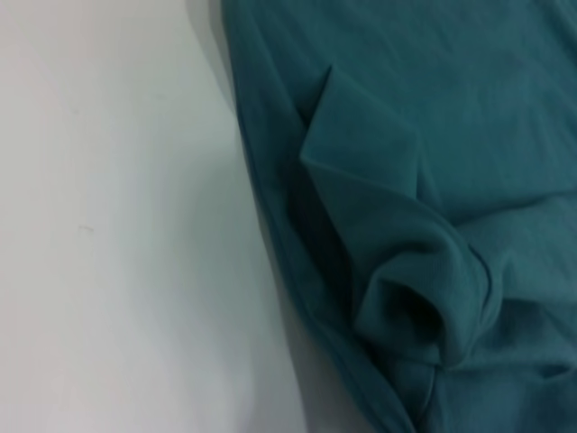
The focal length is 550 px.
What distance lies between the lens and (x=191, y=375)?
19.2 cm

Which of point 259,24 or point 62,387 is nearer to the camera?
point 62,387

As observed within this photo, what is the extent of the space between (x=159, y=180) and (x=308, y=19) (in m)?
0.141

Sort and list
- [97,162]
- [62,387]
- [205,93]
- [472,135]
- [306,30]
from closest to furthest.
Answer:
[62,387] < [97,162] < [205,93] < [306,30] < [472,135]

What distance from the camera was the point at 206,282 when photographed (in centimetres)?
20.8

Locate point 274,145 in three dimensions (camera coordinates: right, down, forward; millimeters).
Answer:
(-4, -34, 253)

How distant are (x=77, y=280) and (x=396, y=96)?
0.208 m

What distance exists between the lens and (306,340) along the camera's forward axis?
0.726 feet

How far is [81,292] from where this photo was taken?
18.5cm

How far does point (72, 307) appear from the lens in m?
0.181

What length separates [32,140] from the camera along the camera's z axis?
0.645 feet

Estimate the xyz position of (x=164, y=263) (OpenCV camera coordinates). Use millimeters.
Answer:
(-44, 16, 203)

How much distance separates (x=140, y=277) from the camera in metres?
0.197

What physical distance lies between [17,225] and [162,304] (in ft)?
0.179

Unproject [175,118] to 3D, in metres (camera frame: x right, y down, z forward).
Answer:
(-0.045, -0.043, 0.231)

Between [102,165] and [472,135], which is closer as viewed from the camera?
[102,165]

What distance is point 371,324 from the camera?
9.09 inches

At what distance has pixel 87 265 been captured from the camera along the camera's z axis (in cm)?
18.9

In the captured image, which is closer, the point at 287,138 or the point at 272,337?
the point at 272,337

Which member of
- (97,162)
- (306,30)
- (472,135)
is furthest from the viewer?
(472,135)

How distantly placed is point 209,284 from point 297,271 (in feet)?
0.136

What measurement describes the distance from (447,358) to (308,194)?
0.093m

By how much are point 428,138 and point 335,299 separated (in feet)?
0.428
